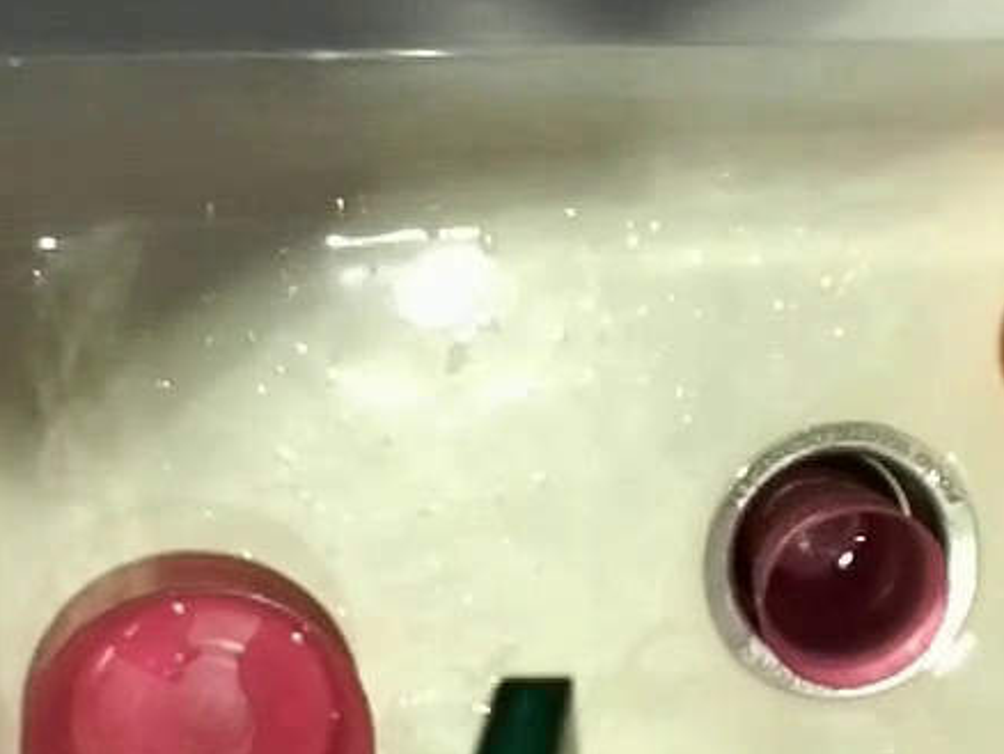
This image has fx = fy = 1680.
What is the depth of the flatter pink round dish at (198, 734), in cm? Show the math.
True size ~ 12.4 cm
Edges: (21, 733), (372, 733)
Size in pixels = 372 - 21 = 351 px
Distance from the camera = focal length * true size / size in pixels = 1680 * 12.4 / 351 = 59.4 cm
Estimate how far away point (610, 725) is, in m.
0.669
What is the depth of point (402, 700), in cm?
65.1
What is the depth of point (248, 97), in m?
0.564
